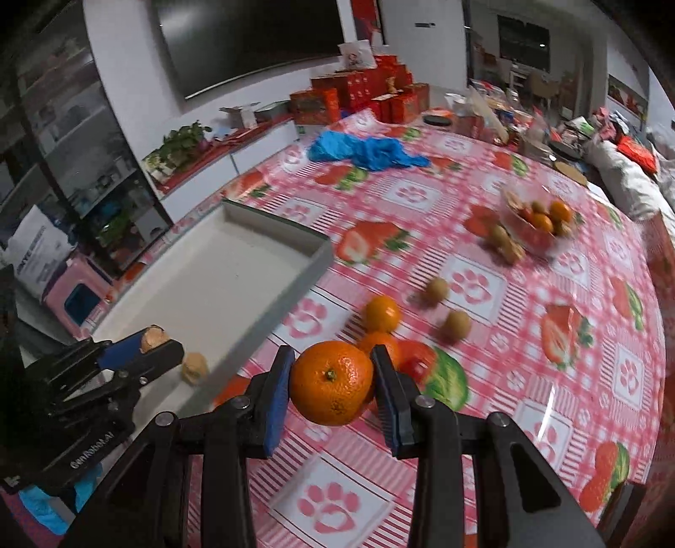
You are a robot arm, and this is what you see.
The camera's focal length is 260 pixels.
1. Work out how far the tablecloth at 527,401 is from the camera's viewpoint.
Maybe 16.1 centimeters.
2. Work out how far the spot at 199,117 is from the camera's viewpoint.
Maybe 136.0 centimeters.
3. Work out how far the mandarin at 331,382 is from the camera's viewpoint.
Maybe 9.4 centimeters.
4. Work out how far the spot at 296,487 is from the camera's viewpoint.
Maybe 15.7 centimeters.
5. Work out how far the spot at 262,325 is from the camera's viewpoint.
Maybe 22.6 centimeters.
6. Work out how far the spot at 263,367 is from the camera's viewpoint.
Maybe 22.7 centimeters.
